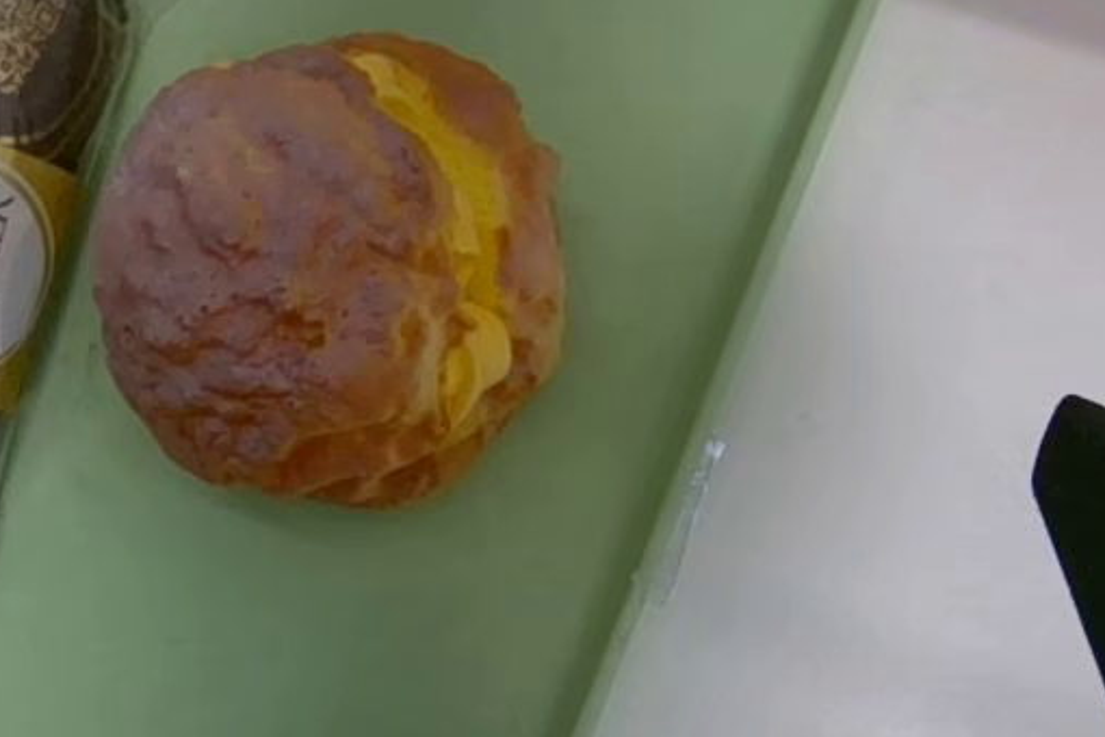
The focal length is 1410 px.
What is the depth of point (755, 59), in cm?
24.7
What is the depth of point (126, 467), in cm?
25.7
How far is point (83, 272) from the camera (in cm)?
26.0
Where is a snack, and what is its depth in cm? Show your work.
Pixel: (332, 287)
Endpoints: (96, 285), (559, 261)
Apparent size = sqrt((559 - 96)^2 + (285 - 261)^2) = 464 px
Real size ≈ 7.1 cm
Distance from the camera = focal length * real size / apparent size = 1410 * 7.1 / 464 = 21.6 cm
